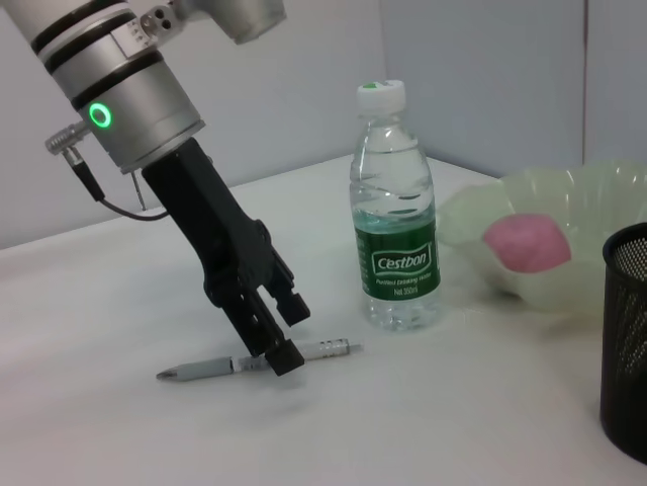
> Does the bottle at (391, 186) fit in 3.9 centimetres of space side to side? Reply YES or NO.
NO
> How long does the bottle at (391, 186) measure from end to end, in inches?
Approximately 7.0 inches
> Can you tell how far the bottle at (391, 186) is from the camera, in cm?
Approximately 41.4 centimetres
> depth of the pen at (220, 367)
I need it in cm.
Approximately 43.7 centimetres
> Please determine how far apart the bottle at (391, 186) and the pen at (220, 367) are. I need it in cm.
Approximately 17.5 centimetres
